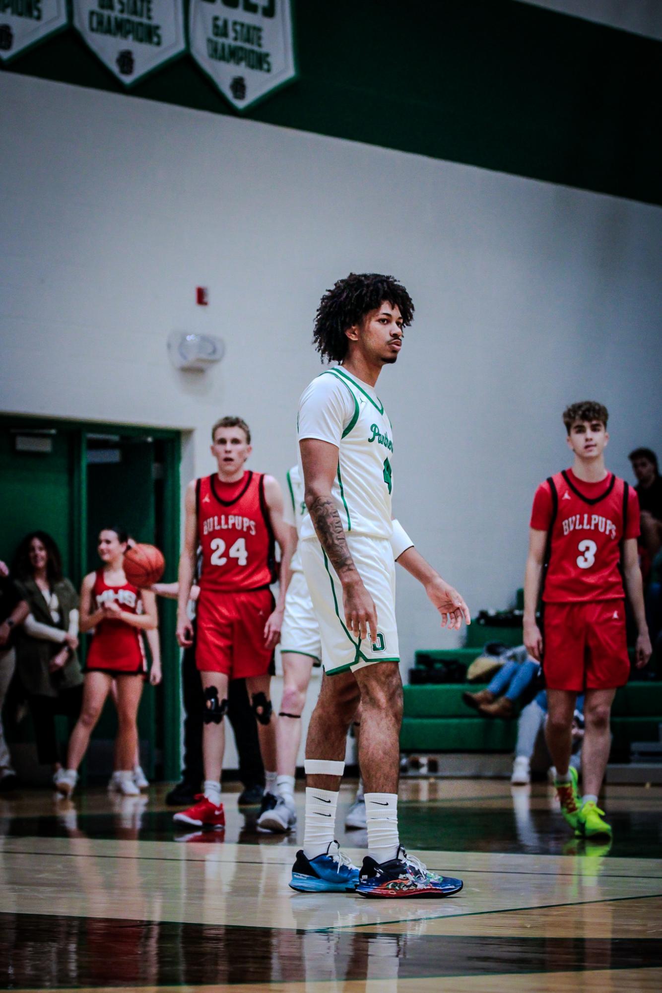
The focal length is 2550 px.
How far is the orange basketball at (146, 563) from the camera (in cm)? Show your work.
Edge pixels: (144, 543), (144, 588)
Physical span ≈ 26.4 cm
Apparent span = 588 − 543 = 45 px
Distance = focal length × physical span / apparent span = 2550 × 26.4 / 45 = 1496.0 cm
